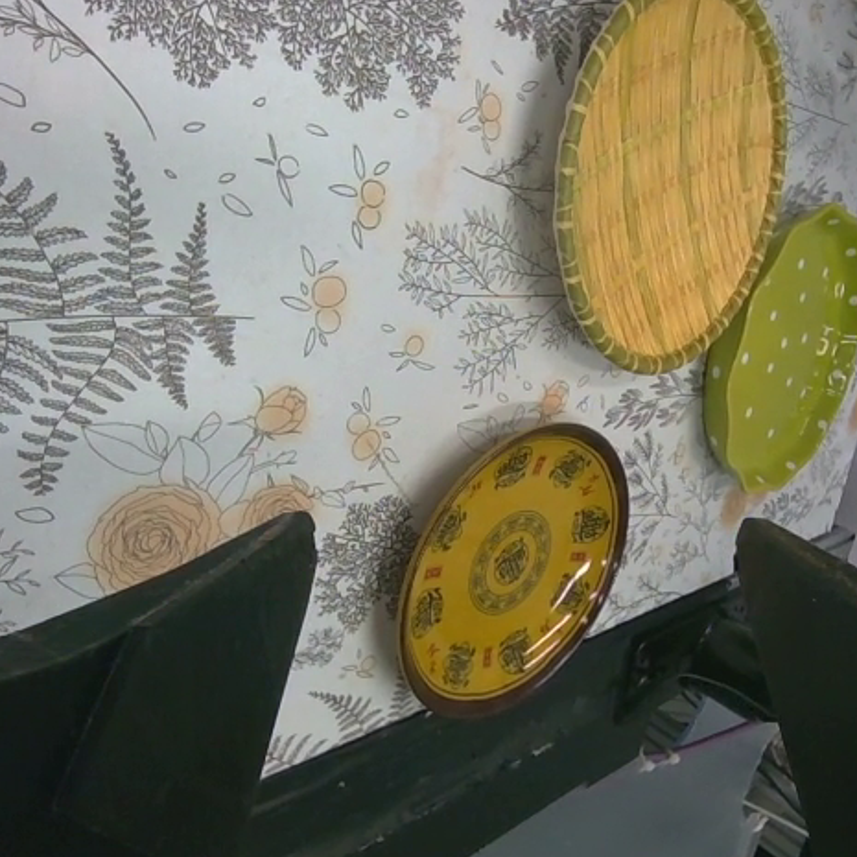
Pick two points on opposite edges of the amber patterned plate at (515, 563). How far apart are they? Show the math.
Physical size ≈ 14.7 cm
Edge pixels: (441, 711), (582, 428)
Size in pixels = √((582 − 441)² + (711 − 428)²) = 316 px
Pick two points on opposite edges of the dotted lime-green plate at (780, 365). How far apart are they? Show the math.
Physical size ≈ 18.7 cm
Edge pixels: (730, 467), (855, 218)
Size in pixels = √((855 − 730)² + (467 − 218)²) = 279 px
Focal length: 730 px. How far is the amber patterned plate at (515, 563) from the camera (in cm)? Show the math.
Depth = focal length × physical size ÷ size in pixels = 730 × 14.7 ÷ 316 = 34.0 cm
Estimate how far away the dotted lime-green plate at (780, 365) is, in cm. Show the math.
Depth = focal length × physical size ÷ size in pixels = 730 × 18.7 ÷ 279 = 48.9 cm
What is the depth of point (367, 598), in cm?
30.1
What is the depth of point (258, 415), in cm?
24.1
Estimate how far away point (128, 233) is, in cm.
19.6
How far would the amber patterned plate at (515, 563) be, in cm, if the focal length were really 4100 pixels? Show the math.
Depth = focal length × physical size ÷ size in pixels = 4100 × 14.7 ÷ 316 = 190.7 cm
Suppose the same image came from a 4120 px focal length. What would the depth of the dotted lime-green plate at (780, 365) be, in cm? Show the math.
Depth = focal length × physical size ÷ size in pixels = 4120 × 18.7 ÷ 279 = 276.1 cm
